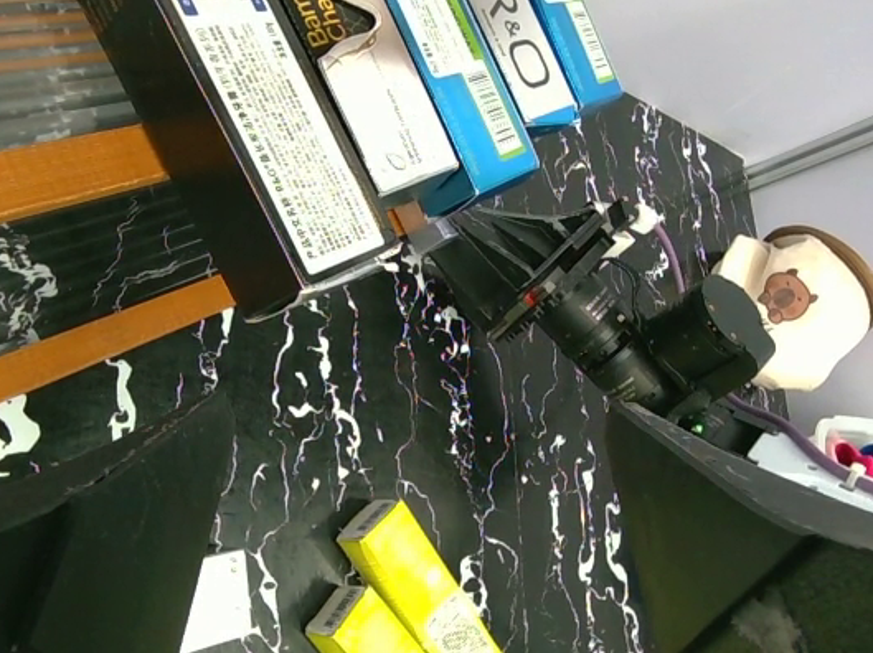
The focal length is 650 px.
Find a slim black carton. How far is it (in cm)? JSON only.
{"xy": [198, 37], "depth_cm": 20.6}
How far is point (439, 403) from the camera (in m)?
0.49
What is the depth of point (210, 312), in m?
0.37
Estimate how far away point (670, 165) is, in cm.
79.3
